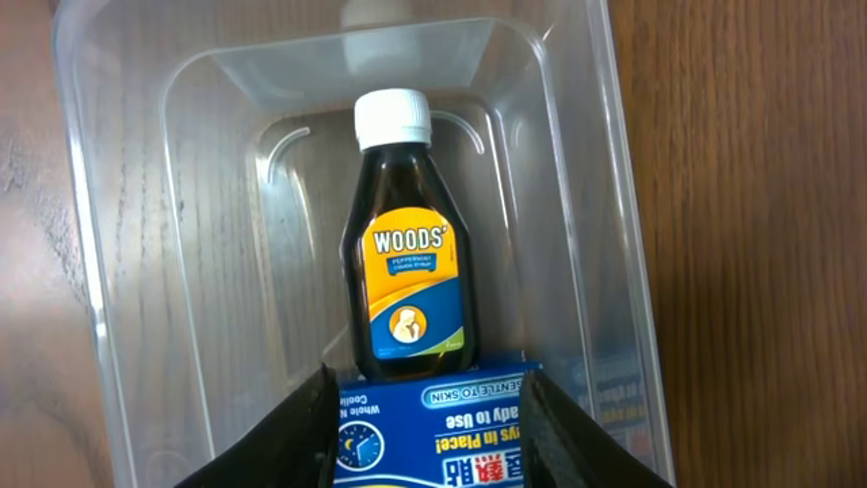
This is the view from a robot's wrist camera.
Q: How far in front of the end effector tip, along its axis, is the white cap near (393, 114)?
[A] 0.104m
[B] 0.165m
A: [A] 0.104m
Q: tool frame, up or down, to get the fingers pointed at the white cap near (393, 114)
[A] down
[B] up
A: [B] up
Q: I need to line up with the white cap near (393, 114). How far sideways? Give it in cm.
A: Left by 1.5cm.
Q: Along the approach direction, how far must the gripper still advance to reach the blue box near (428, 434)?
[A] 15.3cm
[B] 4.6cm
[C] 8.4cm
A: [B] 4.6cm
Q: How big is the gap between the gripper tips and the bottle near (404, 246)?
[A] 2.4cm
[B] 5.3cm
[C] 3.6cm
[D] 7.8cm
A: [D] 7.8cm
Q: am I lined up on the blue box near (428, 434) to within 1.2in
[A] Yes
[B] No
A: [B] No
